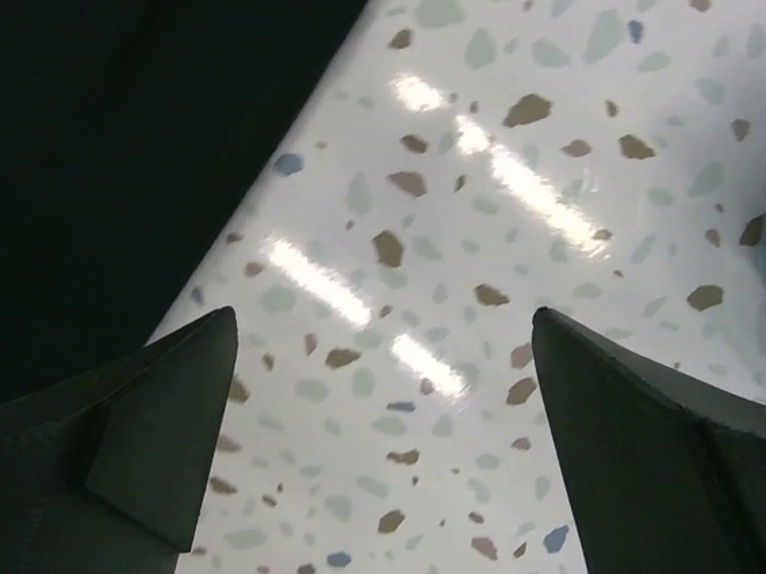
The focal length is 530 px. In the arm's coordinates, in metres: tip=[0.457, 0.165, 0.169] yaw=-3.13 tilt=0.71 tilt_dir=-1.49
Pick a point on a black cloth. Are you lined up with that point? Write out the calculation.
Black cloth: pixel (107, 100)
Where the gripper would land if lowered vertically: (402, 246)
Offset right in the picture ≈ -0.156 m
Offset up in the picture ≈ 0.077 m
Picture right, in the arm's axes = (cos(yaw), sin(yaw)) = (cos(-3.13), sin(-3.13)) = (-1.000, -0.012)
Picture up, in the arm's axes = (-sin(yaw), cos(yaw)) = (0.012, -1.000)
Move = offset right * picture right + offset up * picture up = -0.156 * (-1.000, -0.012) + 0.077 * (0.012, -1.000) = (0.157, -0.075) m
Goal = tip + move = (0.457, 0.165) + (0.157, -0.075) = (0.614, 0.090) m
Length of the move = sqrt(0.157^2 + (-0.075)^2) = 0.174 m
Lined up (within 0.02 m)? 0.174 >= 0.02, so no
